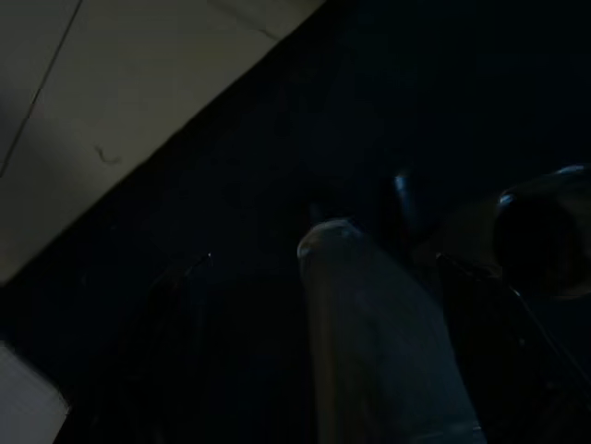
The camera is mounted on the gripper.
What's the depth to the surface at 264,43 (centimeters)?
Approximately 59.5 centimeters.
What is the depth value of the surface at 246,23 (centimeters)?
59.0 centimeters from the camera.
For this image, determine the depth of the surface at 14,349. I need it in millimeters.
Somewhere near 629 millimeters.
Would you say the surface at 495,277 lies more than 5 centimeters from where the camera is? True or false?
True
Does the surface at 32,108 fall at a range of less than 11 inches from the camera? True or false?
False
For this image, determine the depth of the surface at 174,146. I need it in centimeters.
Around 60.5 centimeters.
